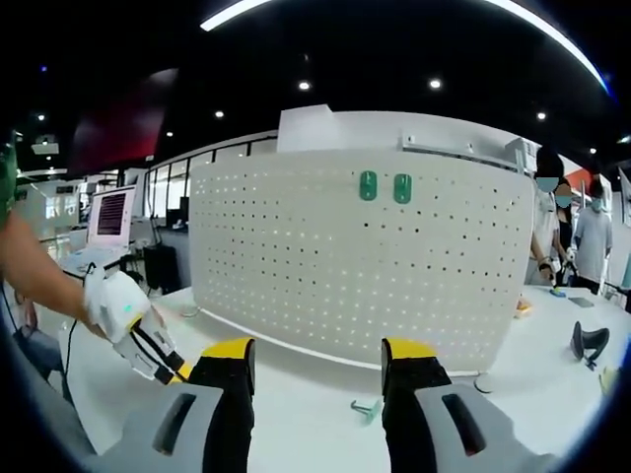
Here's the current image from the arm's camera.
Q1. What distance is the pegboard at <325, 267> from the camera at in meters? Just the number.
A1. 0.336

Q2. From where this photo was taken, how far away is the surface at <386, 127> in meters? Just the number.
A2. 2.407

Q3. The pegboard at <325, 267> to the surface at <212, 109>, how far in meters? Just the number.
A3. 4.037

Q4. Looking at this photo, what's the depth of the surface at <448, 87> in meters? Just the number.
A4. 1.693

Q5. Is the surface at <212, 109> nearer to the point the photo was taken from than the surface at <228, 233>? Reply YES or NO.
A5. NO

